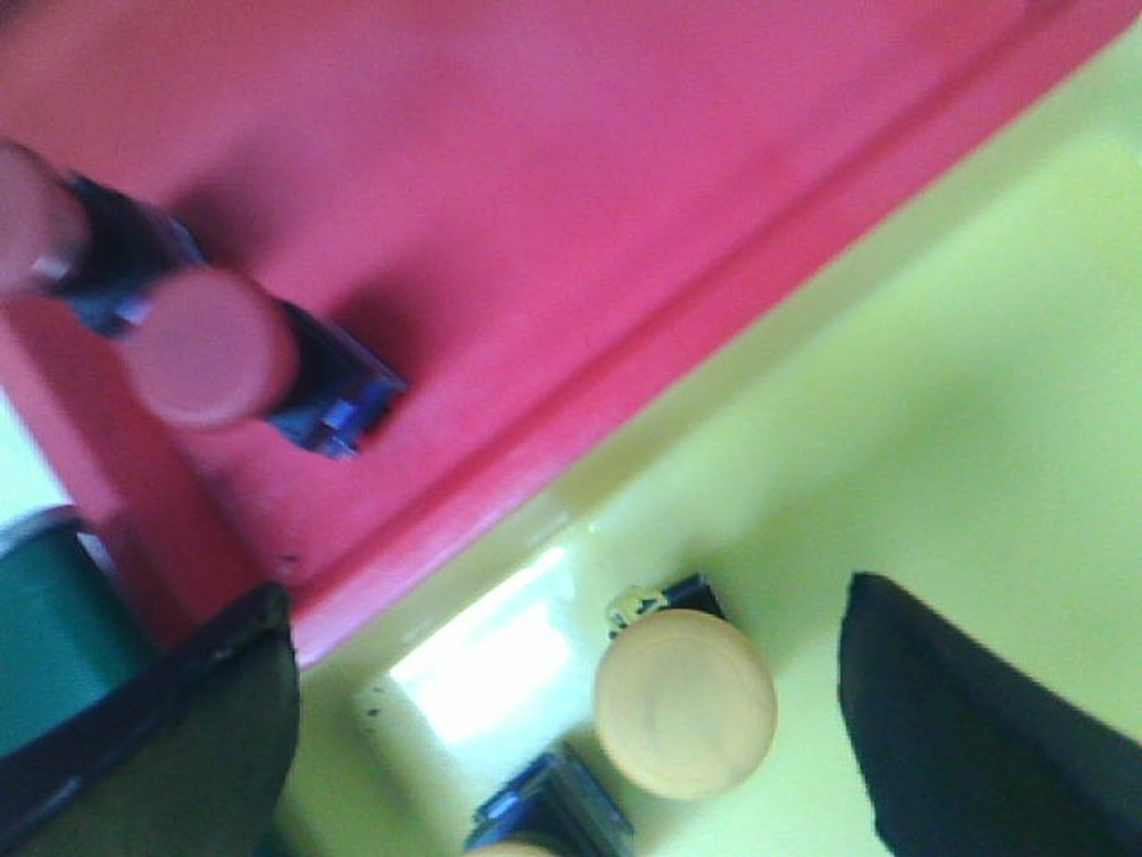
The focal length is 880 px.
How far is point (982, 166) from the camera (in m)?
0.246
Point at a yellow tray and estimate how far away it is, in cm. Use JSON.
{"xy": [964, 374], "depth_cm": 25.1}
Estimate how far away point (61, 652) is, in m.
0.211
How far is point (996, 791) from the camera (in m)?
0.079
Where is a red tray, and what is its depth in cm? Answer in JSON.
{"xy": [536, 197], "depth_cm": 27.5}
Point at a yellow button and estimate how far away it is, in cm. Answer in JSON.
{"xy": [686, 700], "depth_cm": 18.2}
